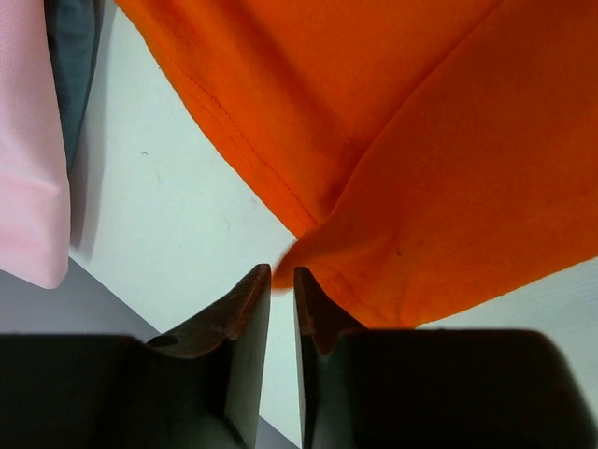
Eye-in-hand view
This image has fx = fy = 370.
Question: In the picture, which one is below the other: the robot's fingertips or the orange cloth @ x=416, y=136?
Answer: the robot's fingertips

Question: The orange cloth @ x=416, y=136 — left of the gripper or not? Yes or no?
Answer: no

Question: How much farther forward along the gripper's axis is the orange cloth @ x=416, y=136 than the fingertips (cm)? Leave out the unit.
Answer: 3.6

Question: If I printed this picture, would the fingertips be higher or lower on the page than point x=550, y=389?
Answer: higher

